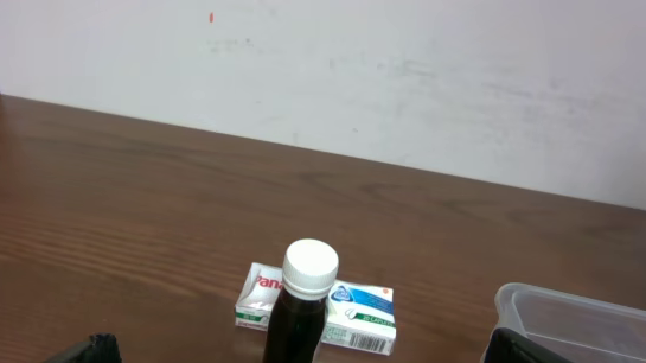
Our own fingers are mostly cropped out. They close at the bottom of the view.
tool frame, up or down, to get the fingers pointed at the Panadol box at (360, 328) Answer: down
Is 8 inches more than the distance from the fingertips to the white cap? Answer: yes
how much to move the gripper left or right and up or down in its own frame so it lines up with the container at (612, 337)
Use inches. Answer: right 8.1, down 4.2
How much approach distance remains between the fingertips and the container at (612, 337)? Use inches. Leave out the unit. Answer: 4.5
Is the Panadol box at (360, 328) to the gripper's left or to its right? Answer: right
